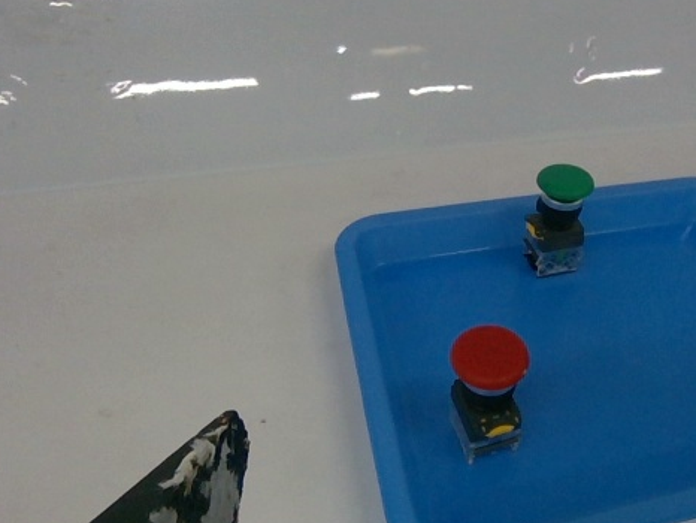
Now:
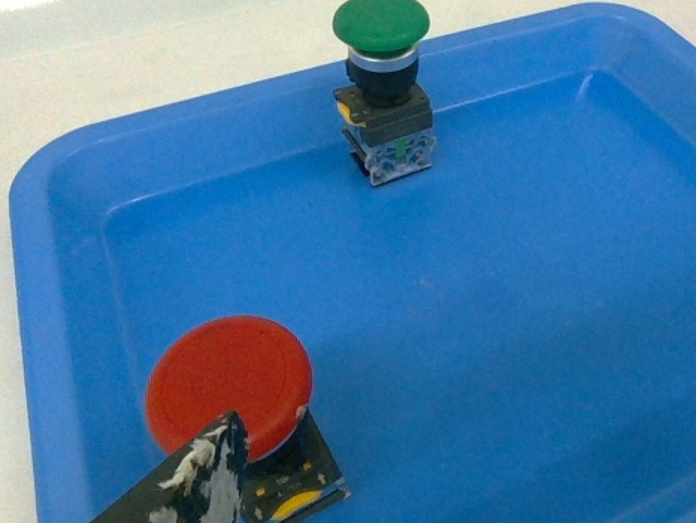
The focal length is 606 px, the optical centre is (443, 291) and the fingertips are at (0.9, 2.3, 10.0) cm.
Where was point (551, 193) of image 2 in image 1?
[656, 298]
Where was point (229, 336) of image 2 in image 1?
[489, 334]
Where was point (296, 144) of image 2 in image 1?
[488, 243]
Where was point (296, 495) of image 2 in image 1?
[502, 425]
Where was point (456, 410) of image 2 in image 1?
[582, 415]
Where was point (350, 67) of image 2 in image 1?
[540, 204]
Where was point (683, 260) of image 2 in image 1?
out of view
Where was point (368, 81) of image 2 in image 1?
[550, 214]
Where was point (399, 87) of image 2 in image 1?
[568, 220]
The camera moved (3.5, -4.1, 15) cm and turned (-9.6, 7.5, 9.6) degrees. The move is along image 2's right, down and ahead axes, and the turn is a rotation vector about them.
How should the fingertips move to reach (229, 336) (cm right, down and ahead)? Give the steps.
Same point in image 1: (489, 334)
Lens distortion: small
Without the rotation = (489, 334) rotated by (9.6, -7.5, -9.6) degrees = (408, 231)
Shift in x = 408 − 229 = 179 px
Pixels from centre = 408 − 443 = -35 px
Depth = (focal length × move right − pixels from centre × move ahead) / shift = (606 × 3.5 − (-35) × 15) / 179 = (2121 − (-525)) / 179 = 2646 / 179 = 14.8 cm
Right of the camera = (x − centre x) × depth / focal length = (229 − 443) × 14.8 / 606 = -5.2 cm
Down from the camera = (y − centre y) × depth / focal length = (336 − 291) × 14.8 / 606 = 1.1 cm
Offset = (right, down, depth) − fingertips = (-5.2, 1.1, 14.8) − (0.9, 2.3, 10.0) = (-6.1, -1.2, 4.8) cm
Is that point where the fingertips would close? no
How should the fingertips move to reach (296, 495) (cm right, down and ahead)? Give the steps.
Same point in image 1: (502, 425)
Lens distortion: small
Without the rotation = (502, 425) rotated by (9.6, -7.5, -9.6) degrees = (435, 316)
Shift in y = 316 − 495 = -179 px
Pixels from centre = 316 − 291 = 25 px
Depth = (focal length × move down − pixels from centre × move ahead) / shift = (606 × (-4.1) − 25 × 15) / (-179) = (-2484.6 − 375) / (-179) = -2859.6 / (-179) = 16.0 cm
Right of the camera = (x − centre x) × depth / focal length = (296 − 443) × 16.0 / 606 = -3.9 cm
Down from the camera = (y − centre y) × depth / focal length = (495 − 291) × 16.0 / 606 = 5.4 cm
Offset = (right, down, depth) − fingertips = (-3.9, 5.4, 16.0) − (0.9, 2.3, 10.0) = (-4.8, 3.1, 6.0) cm
Is that point where the fingertips would close? no
